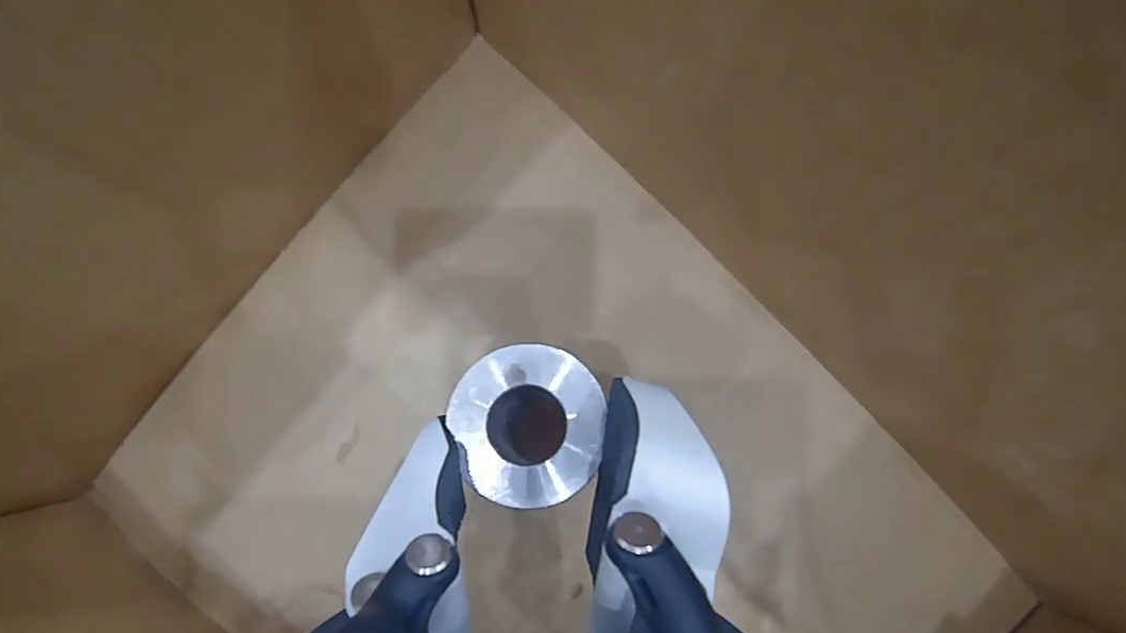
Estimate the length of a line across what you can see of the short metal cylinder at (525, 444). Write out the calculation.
Real span ≈ 3.5 cm
Edge pixels: (525, 344), (525, 508)
Span in the image = 508 − 344 = 164 px
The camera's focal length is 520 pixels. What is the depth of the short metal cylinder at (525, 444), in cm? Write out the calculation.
Depth = focal length × real span ÷ span in the image = 520 × 3.5 ÷ 164 = 11.1 cm
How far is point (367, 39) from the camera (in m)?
0.132
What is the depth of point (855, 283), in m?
0.120
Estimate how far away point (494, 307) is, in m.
0.176
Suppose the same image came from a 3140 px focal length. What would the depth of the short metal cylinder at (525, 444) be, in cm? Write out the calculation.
Depth = focal length × real span ÷ span in the image = 3140 × 3.5 ÷ 164 = 67.0 cm
